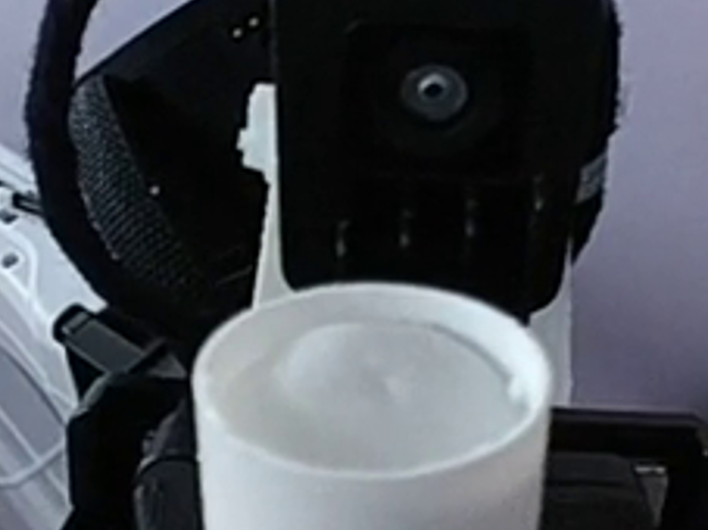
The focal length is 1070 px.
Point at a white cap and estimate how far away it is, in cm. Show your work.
Location: (372, 416)
Edge pixels: (204, 489), (541, 489)
Size in the image = 541 − 204 = 337 px
Real size ≈ 2.0 cm
Depth = focal length × real size ÷ size in the image = 1070 × 2.0 ÷ 337 = 6.4 cm
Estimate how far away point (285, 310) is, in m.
0.069
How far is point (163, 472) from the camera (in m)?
0.138
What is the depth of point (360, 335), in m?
0.067
